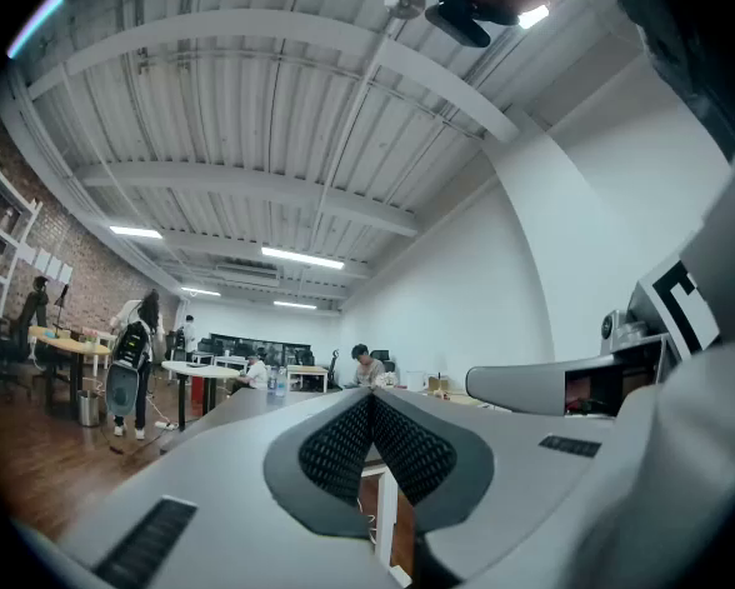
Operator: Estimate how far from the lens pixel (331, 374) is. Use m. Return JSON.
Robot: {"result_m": 4.321}
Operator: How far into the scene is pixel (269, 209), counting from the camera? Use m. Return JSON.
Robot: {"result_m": 2.494}
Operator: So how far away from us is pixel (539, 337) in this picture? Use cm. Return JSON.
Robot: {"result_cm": 110.4}
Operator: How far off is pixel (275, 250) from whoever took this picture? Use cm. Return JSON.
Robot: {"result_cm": 249.6}
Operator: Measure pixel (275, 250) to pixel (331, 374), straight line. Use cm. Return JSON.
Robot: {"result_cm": 317.2}
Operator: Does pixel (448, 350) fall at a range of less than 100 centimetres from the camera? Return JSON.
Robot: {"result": false}
